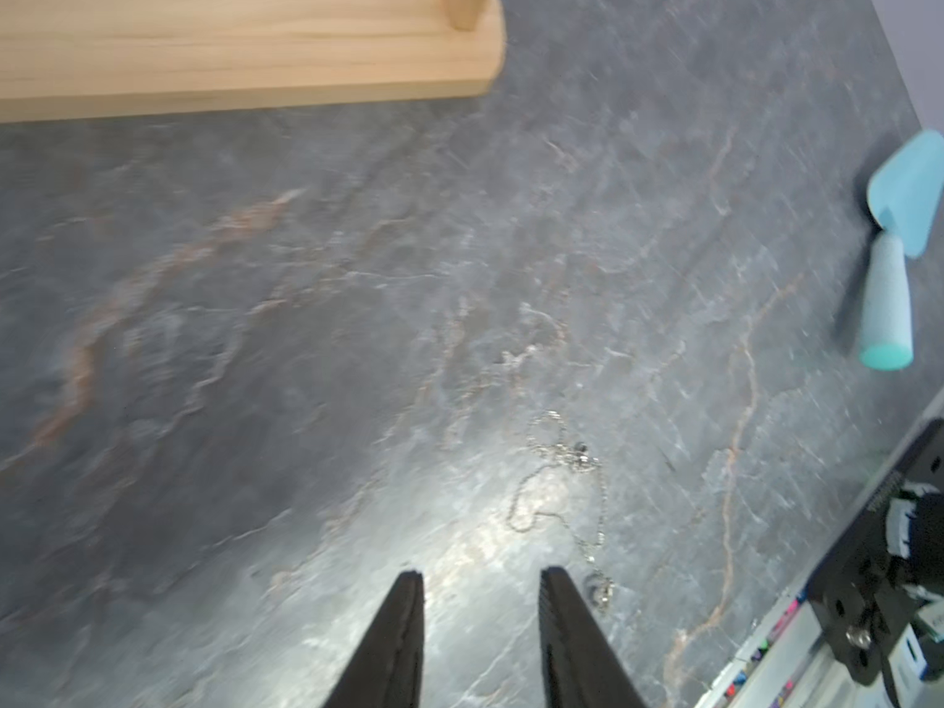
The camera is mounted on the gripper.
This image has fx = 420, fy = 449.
Operator: What move in the plane normal to the approach direction makes the tool tip face the pale blue trowel seen at 904,193 head-on? Answer in a sentence.
Robot: The horizontal and vertical correction to target the pale blue trowel seen at 904,193 is 12.9 inches to the right and 1.9 inches up.
Operator: Measured only along the gripper's pointing direction, how far away from the fingertips is the pale blue trowel seen at 904,193? Answer in a sentence.
Robot: Depth-wise, along the approach, the pale blue trowel seen at 904,193 lies in front of the fingers by 10.7 inches.
